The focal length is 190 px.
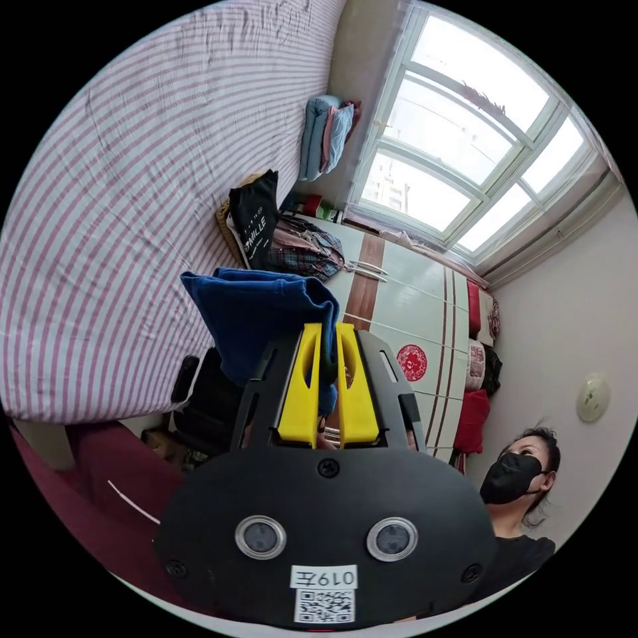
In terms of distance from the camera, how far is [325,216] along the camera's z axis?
6.549 ft

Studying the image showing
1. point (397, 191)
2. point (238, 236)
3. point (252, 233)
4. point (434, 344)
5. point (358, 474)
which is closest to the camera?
point (358, 474)

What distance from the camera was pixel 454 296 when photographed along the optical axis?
1.893 metres

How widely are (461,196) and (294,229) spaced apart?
211.0 cm

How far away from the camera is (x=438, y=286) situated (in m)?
1.895

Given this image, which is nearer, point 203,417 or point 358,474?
point 358,474

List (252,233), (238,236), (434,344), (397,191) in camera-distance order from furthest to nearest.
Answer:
1. (397,191)
2. (434,344)
3. (252,233)
4. (238,236)

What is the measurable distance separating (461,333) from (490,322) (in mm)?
774

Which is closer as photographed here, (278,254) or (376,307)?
(278,254)

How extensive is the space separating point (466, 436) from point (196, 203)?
2.711 metres

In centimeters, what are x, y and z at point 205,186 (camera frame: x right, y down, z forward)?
(-37.6, -43.9, 42.9)

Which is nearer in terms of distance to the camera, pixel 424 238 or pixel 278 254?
pixel 278 254

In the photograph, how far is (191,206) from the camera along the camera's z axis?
0.418 m

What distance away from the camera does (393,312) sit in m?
1.707

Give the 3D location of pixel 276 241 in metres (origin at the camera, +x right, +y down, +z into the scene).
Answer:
(-0.385, -0.692, 1.464)

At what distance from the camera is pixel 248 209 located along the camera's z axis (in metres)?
0.572

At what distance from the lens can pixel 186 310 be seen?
55.8 centimetres

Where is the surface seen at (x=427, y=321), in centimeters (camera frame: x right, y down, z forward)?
(107.8, -2.3, 173.8)

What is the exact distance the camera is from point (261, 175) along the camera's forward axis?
64.0 cm

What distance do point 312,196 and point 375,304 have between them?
57.64 inches

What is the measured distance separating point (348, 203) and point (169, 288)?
2.154 meters

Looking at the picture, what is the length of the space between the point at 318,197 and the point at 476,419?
121.57 inches

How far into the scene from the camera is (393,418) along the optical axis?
0.216ft
